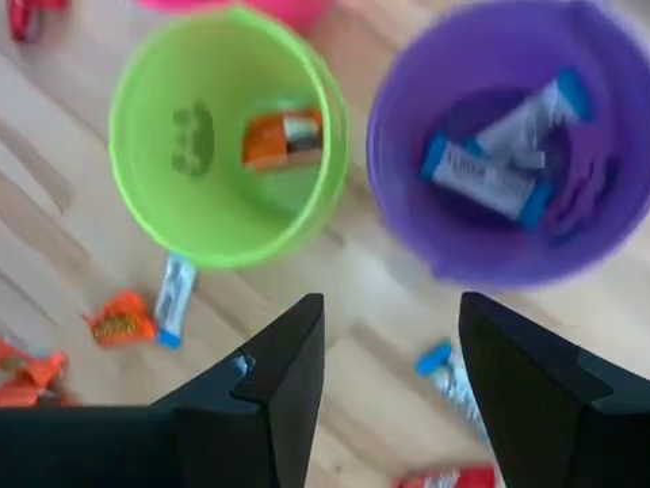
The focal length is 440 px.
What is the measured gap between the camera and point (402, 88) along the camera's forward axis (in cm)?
24.5

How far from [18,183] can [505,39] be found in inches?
18.53

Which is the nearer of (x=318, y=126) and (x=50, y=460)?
(x=50, y=460)

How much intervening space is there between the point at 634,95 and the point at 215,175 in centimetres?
29.2

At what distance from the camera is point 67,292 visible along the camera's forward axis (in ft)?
1.52

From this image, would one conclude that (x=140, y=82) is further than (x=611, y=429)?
Yes

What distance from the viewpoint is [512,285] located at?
222 millimetres

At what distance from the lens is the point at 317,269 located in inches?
14.83

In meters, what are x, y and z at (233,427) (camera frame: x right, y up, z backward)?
(-0.009, -0.018, -0.045)

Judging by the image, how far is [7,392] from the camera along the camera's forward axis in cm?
45.9

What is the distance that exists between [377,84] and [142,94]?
169 millimetres

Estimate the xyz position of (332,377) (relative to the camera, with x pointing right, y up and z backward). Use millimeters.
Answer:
(7, -115, -383)

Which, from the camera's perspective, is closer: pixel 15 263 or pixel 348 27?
pixel 348 27

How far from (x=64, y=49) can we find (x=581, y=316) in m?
0.51

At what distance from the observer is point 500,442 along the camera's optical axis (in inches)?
3.30

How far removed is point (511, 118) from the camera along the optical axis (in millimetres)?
284

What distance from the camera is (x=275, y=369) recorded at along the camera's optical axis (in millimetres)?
67
